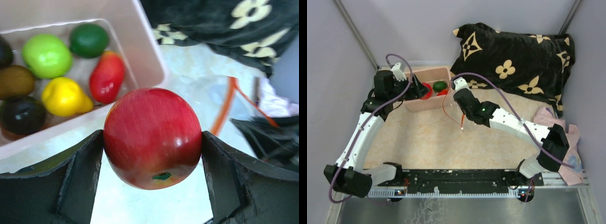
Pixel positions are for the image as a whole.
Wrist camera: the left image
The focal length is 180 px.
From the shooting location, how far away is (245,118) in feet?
0.93

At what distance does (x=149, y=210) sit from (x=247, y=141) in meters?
0.27

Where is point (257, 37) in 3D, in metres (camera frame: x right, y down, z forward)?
(0.319, -0.225, 0.544)

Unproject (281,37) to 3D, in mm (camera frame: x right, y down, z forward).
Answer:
(412, -238, 573)

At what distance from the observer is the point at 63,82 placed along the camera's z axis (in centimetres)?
32.0

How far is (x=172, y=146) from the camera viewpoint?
0.11 m

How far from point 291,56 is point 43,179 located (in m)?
0.90

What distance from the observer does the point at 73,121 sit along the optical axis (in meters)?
0.24

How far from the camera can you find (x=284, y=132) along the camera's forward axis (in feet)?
0.72

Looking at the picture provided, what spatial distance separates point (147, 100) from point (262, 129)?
8.11 inches

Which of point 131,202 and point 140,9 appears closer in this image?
point 140,9

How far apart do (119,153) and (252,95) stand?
0.69 meters

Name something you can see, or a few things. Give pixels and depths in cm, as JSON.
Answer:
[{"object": "red toy apple", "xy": [152, 137], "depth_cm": 10.8}, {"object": "light green fruit", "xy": [46, 55], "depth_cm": 30.5}, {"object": "pink bin", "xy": [149, 46], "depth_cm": 32.3}]

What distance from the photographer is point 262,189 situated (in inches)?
2.50

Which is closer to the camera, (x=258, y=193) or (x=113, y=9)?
(x=258, y=193)

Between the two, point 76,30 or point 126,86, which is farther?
point 126,86

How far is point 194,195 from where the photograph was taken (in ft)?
1.58

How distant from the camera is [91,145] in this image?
0.12 m
